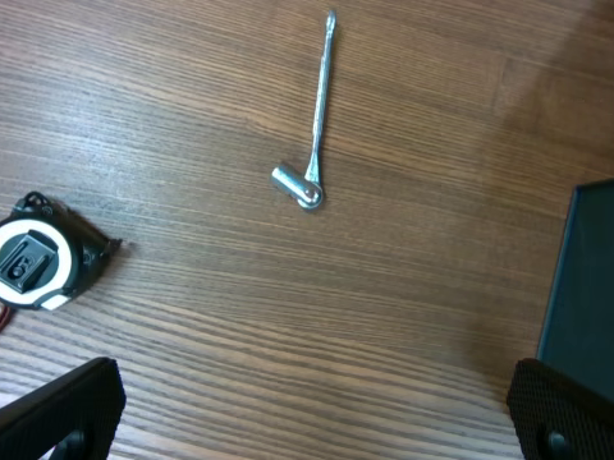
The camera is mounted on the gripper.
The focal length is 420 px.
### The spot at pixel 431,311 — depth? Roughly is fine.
281 millimetres

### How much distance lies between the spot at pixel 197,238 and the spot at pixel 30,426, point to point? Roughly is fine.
202 millimetres

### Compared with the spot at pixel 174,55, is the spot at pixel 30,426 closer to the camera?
yep

